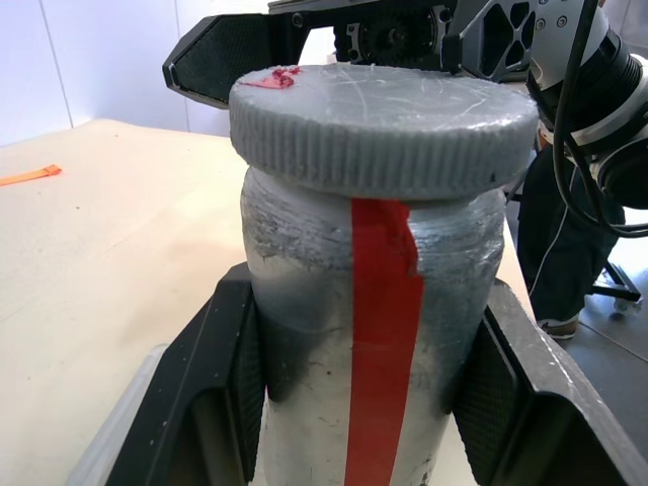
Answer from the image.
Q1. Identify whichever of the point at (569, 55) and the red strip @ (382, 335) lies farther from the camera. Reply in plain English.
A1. For the point at (569, 55) versus the red strip @ (382, 335), the deeper object is the point at (569, 55).

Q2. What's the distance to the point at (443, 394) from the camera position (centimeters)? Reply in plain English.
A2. The camera sees the point at (443, 394) at a depth of 7.2 centimeters.

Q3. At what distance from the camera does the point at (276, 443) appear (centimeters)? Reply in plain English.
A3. The distance between the lens and the point at (276, 443) is 8.7 centimeters.

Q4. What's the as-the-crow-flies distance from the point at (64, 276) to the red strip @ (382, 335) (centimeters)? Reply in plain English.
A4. Straight-line distance, the point at (64, 276) to the red strip @ (382, 335): 36.2 centimeters.

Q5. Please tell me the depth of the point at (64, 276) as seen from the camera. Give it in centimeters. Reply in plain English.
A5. From the lens, the point at (64, 276) is about 33.8 centimeters away.

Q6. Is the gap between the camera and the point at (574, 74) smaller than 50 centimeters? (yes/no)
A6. Yes.

